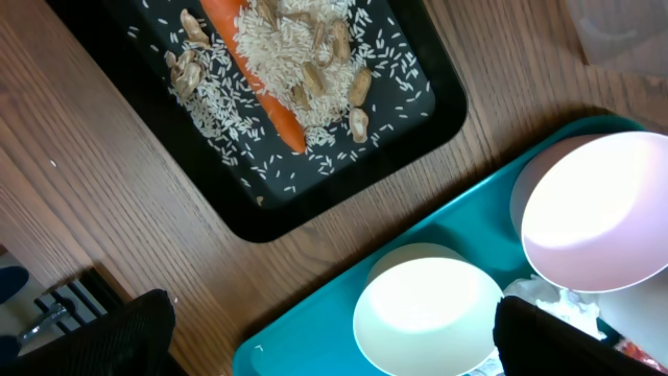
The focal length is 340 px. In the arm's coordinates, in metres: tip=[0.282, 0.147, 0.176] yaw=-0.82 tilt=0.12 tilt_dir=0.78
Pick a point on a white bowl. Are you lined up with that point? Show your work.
White bowl: at (425, 309)
Where the gripper would land: (335, 155)
Error right in the image ≈ 0.083 m
Error up in the image ≈ -0.142 m
Image right, in the arm's axes = (cos(yaw), sin(yaw)) = (cos(-0.82), sin(-0.82)) = (0.682, -0.731)
Image up, in the arm's axes = (-sin(yaw), cos(yaw)) = (0.731, 0.682)
Move = error right · image right + error up · image up = 0.083 · (0.682, -0.731) + (-0.142) · (0.731, 0.682) = (-0.047, -0.158) m
Target = tip + move = (0.282, 0.147) + (-0.047, -0.158) = (0.235, -0.011) m
Length of the move = √((-0.047)² + (-0.158)²) = 0.165 m
Lined up (within 0.02 m)? 0.165 ≥ 0.02, so no
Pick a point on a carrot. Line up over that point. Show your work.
Carrot: at (290, 135)
Where the gripper would land: (335, 155)
Error right in the image ≈ -0.032 m
Error up in the image ≈ 0.018 m
Image right, in the arm's axes = (cos(yaw), sin(yaw)) = (cos(-0.82), sin(-0.82)) = (0.682, -0.731)
Image up, in the arm's axes = (-sin(yaw), cos(yaw)) = (0.731, 0.682)
Move = error right · image right + error up · image up = -0.032 · (0.682, -0.731) + 0.018 · (0.731, 0.682) = (-0.009, 0.036) m
Target = tip + move = (0.282, 0.147) + (-0.009, 0.036) = (0.273, 0.183) m
Length of the move = √((-0.009)² + 0.036²) = 0.037 m
Already lined up (within 0.02 m)? 0.037 ≥ 0.02, so no
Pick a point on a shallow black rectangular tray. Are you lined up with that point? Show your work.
Shallow black rectangular tray: at (98, 19)
Where the gripper would land: (335, 155)
Error right in the image ≈ -0.165 m
Error up in the image ≈ 0.096 m
Image right, in the arm's axes = (cos(yaw), sin(yaw)) = (cos(-0.82), sin(-0.82)) = (0.682, -0.731)
Image up, in the arm's axes = (-sin(yaw), cos(yaw)) = (0.731, 0.682)
Move = error right · image right + error up · image up = -0.165 · (0.682, -0.731) + 0.096 · (0.731, 0.682) = (-0.042, 0.186) m
Target = tip + move = (0.282, 0.147) + (-0.042, 0.186) = (0.240, 0.333) m
Length of the move = √((-0.042)² + 0.186²) = 0.191 m
Lined up (within 0.02 m)? 0.191 ≥ 0.02, so no
